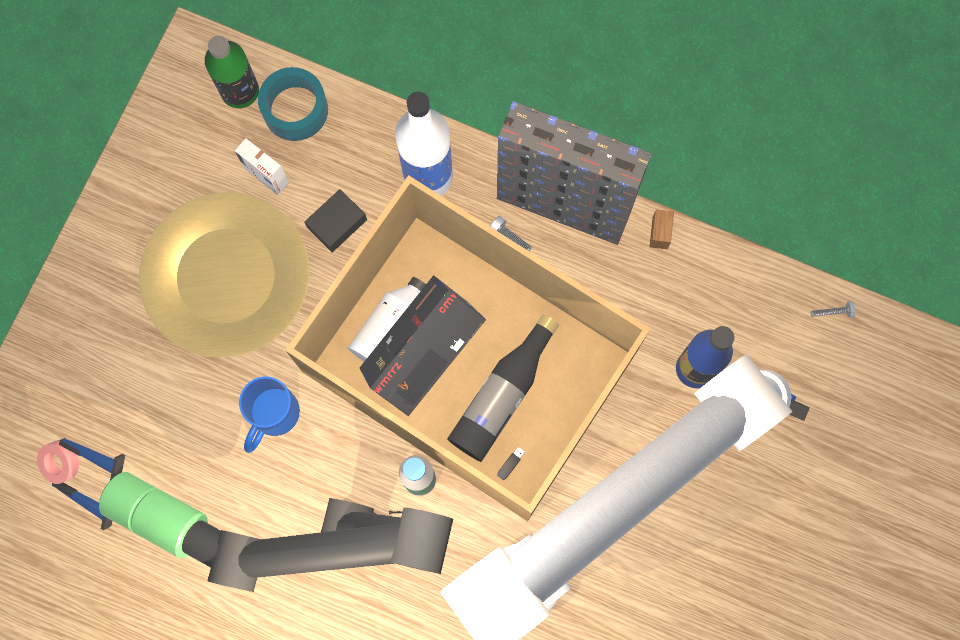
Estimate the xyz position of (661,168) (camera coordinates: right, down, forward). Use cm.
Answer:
(38.4, -32.1, 277.1)

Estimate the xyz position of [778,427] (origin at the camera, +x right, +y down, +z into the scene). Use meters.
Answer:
(0.440, 0.158, 1.928)

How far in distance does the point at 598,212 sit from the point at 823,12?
1.240 m

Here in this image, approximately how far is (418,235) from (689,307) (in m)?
0.424

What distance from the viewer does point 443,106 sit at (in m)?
2.804

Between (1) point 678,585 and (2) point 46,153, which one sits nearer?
(1) point 678,585

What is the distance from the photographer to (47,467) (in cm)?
176.2

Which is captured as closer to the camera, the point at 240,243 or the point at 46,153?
the point at 240,243

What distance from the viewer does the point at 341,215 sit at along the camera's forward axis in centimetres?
196.7

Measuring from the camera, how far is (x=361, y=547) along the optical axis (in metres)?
1.551

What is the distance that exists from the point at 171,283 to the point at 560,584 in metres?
0.861

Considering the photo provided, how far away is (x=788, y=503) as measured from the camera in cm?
190.4

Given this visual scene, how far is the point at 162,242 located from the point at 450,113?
0.975m

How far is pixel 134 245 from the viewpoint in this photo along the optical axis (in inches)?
78.50

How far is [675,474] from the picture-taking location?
4.891 feet

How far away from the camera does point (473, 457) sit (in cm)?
190.0

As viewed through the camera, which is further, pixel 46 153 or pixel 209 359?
pixel 46 153

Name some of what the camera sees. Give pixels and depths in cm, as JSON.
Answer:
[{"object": "bottle", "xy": [231, 72], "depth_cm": 192.1}]
